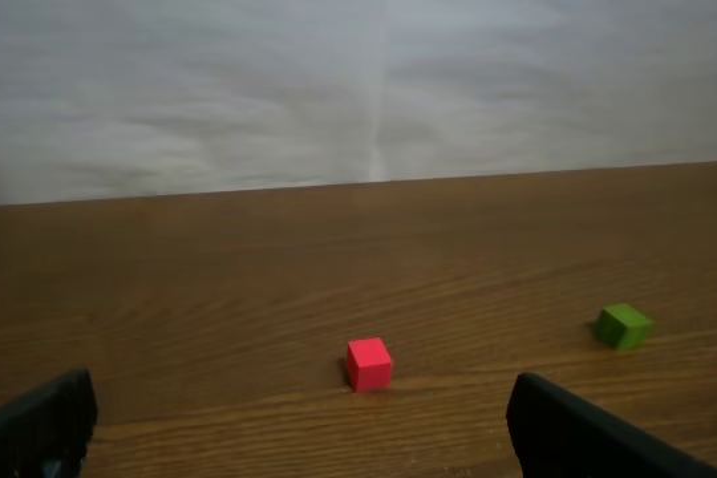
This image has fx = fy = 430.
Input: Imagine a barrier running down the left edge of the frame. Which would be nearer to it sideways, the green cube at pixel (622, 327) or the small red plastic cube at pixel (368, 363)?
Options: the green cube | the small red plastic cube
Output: the small red plastic cube
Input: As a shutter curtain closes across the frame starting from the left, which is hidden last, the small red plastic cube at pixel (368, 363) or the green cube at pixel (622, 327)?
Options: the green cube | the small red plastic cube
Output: the green cube
